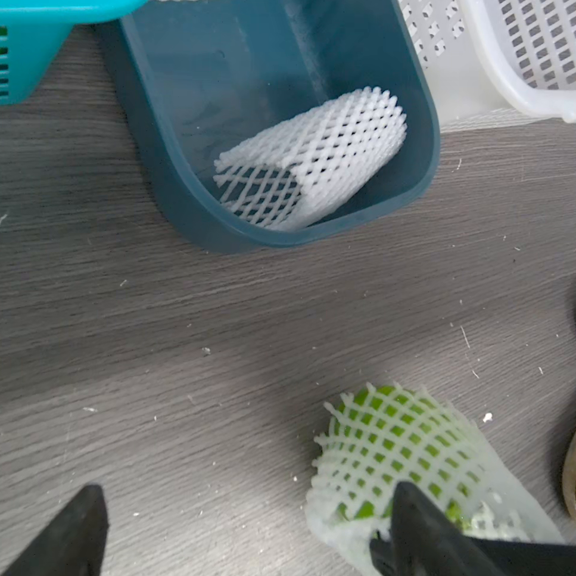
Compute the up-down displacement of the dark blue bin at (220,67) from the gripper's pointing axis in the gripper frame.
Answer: Up: 8.7 centimeters
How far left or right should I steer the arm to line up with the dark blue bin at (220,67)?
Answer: Left: 1.2 centimeters
